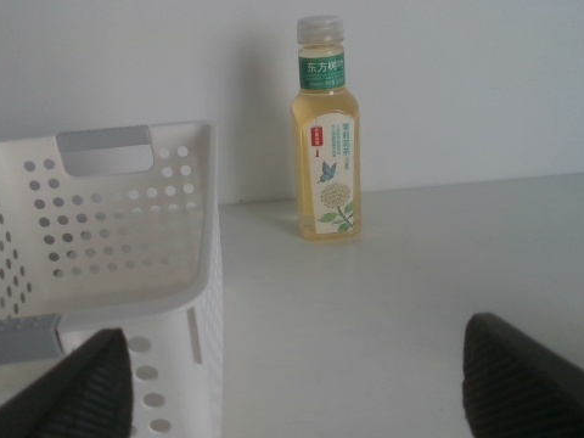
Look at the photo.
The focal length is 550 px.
Along the gripper's pointing direction, the bottle located at (324, 108) lies ahead of the fingertips by 38.7 centimetres.
Along the gripper's pointing direction, the perforated basket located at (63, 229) lies ahead of the fingertips by 33.6 centimetres.
Aligning the TCP with the bottle located at (324, 108) requires a shift to the right.
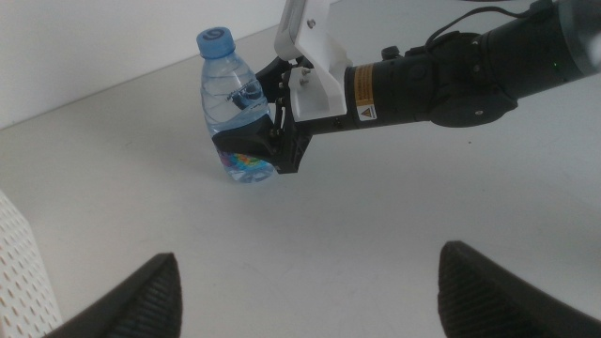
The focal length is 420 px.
Along the gripper's pointing direction, the bottle lies ahead of the fingertips by 29.1 centimetres.
Along the gripper's pointing direction, the perforated basket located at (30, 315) lies ahead of the fingertips by 17.8 centimetres.
Aligning the TCP with the perforated basket requires a shift to the left.
